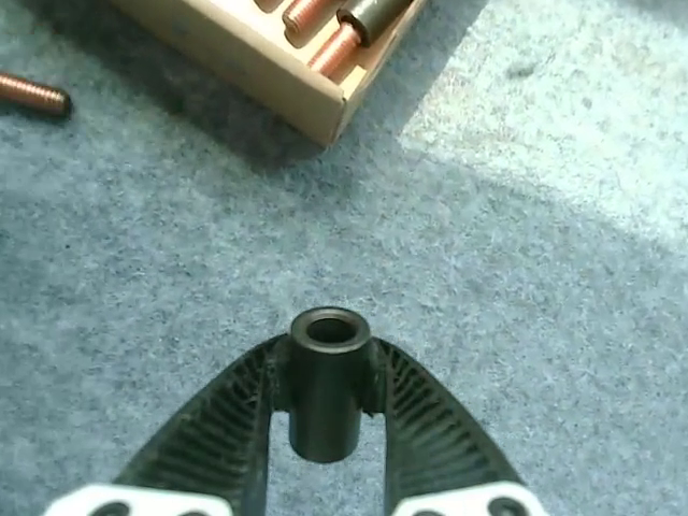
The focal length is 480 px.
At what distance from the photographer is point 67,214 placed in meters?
0.179

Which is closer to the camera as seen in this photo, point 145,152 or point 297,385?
point 297,385

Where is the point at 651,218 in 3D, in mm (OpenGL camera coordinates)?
(130, 18, -213)

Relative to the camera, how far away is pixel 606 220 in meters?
0.210

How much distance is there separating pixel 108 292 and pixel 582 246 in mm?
191

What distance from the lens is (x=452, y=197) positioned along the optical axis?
200 mm

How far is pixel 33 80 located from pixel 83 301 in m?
0.083

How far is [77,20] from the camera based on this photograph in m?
0.181

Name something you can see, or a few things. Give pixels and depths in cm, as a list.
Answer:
- dark sleeve [325, 388]: 10.8 cm

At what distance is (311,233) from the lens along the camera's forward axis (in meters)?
0.191

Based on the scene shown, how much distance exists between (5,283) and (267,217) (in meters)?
0.096

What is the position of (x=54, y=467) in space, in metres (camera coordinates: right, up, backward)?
(-0.110, -0.076, -0.176)

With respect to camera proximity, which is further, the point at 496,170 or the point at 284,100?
the point at 496,170

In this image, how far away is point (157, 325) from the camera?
0.183 metres

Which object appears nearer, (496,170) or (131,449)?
(131,449)

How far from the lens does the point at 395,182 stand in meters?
0.197

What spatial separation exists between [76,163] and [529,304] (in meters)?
0.186

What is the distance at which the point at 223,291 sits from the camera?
186 mm
